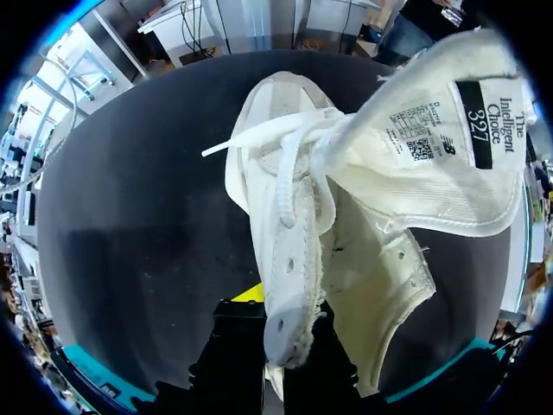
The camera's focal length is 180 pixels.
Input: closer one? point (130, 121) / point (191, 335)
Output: point (191, 335)
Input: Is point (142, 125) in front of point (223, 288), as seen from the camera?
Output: no
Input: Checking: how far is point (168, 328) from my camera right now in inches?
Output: 7.1
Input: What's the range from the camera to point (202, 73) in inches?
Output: 8.8
